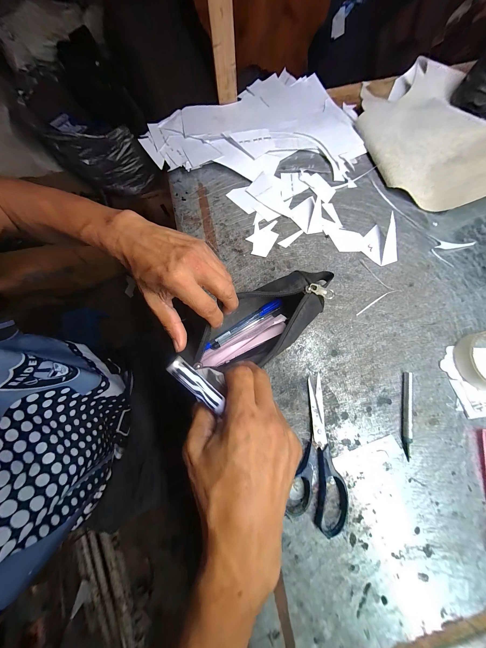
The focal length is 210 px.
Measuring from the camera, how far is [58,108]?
97.0 centimetres

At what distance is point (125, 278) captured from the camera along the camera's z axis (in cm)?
130.2

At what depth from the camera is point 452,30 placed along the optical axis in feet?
3.46

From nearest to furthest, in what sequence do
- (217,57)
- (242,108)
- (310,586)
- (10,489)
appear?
(10,489) < (310,586) < (217,57) < (242,108)

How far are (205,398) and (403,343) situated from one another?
0.31m

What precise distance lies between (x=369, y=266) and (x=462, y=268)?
15.1 cm

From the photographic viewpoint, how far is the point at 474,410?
0.29 m

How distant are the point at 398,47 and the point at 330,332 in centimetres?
185.3

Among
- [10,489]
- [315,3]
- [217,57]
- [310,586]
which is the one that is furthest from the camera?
[315,3]

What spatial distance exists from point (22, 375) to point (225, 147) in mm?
449

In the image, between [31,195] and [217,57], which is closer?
[31,195]

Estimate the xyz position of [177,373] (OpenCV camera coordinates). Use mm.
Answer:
(-51, 39, 161)

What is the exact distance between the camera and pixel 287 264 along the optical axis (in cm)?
34.2

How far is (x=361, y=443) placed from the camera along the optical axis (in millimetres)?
277

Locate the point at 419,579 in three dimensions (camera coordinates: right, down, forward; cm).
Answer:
(20.6, 30.0, 24.1)

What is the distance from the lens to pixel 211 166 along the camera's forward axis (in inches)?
14.69

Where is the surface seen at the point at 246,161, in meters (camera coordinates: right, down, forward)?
(0.006, -0.290, 0.367)

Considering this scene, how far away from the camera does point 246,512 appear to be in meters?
0.14

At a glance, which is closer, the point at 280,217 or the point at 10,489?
the point at 10,489

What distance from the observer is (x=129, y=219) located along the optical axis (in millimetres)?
216

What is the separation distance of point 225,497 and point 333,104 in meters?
0.65

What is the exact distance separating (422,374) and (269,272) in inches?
10.66

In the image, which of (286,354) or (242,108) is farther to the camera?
(242,108)
